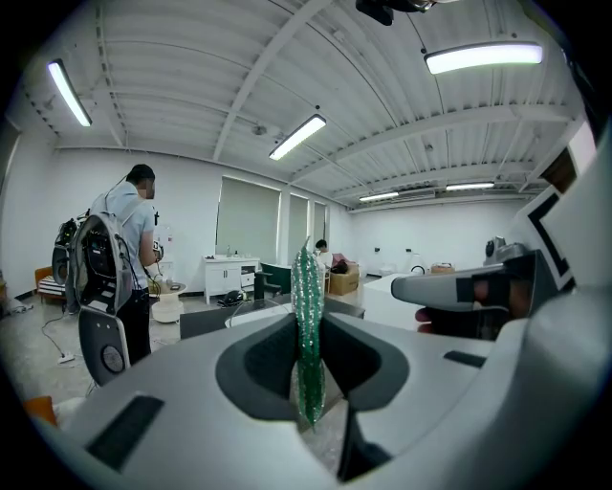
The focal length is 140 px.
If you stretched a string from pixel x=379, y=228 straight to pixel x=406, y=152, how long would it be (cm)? 270.5 centimetres
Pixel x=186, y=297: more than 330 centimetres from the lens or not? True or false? false
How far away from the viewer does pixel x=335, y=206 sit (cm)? 480.6 centimetres
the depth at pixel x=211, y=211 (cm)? 245.1 centimetres
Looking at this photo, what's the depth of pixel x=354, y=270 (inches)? 127.9 inches
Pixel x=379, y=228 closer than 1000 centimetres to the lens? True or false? true
